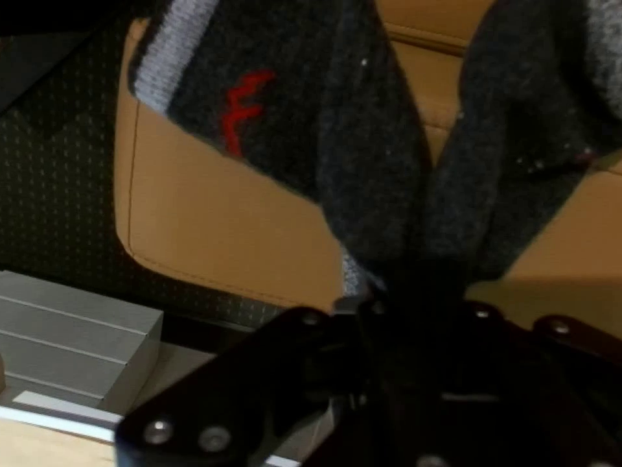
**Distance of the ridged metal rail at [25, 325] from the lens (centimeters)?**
The ridged metal rail at [25, 325] sits about 83.3 cm away.

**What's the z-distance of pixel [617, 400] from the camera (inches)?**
It's roughly 4.1 in from the lens.

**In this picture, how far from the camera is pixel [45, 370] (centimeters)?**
Estimated at 75.6 cm.

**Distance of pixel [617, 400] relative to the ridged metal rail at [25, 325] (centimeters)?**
They're about 92.6 cm apart.

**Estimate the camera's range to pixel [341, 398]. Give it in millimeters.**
Estimated at 131 mm.

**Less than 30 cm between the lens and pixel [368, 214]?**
yep

